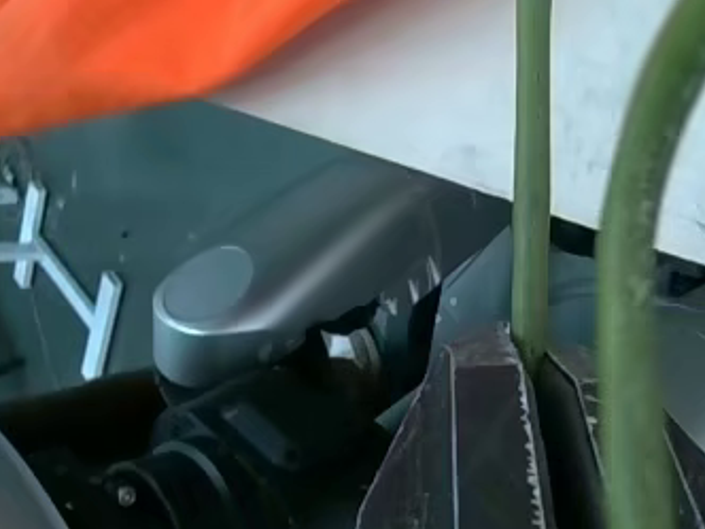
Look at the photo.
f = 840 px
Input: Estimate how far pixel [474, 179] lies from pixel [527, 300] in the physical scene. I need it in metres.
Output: 0.115
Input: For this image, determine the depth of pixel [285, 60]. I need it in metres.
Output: 0.247
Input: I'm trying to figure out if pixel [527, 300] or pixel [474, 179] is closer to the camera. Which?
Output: pixel [527, 300]
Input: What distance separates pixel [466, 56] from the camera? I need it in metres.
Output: 0.205
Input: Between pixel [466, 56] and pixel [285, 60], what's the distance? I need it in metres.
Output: 0.063
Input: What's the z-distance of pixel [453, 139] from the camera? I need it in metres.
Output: 0.206
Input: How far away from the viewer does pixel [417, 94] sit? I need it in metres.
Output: 0.215
